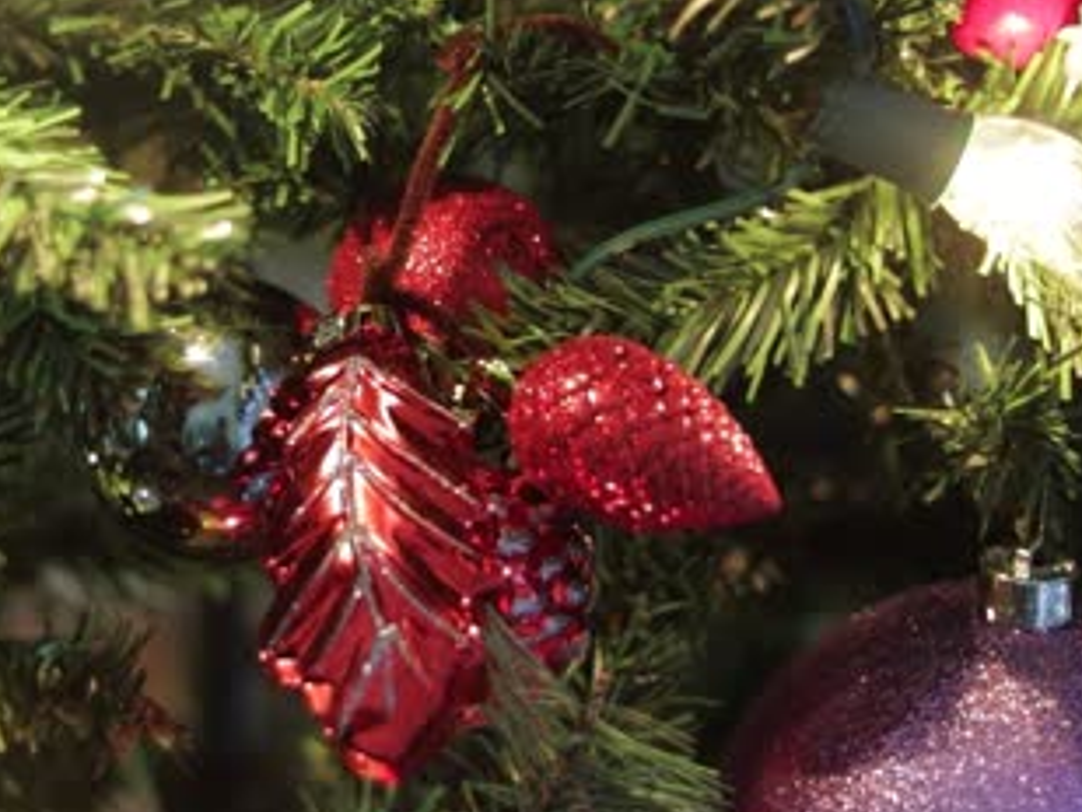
Quick check: width of the patterned bauble seen at column 635, row 439? -> 25 millimeters.
Roughly how far is the red ornament cluster seen at column 442, row 509 from the red glitter leaf ornament seen at column 372, row 554 in the actual scene? -> 17 millimeters.
Give me a length estimate for the patterned bauble seen at column 635, row 439. -> 42 millimeters.
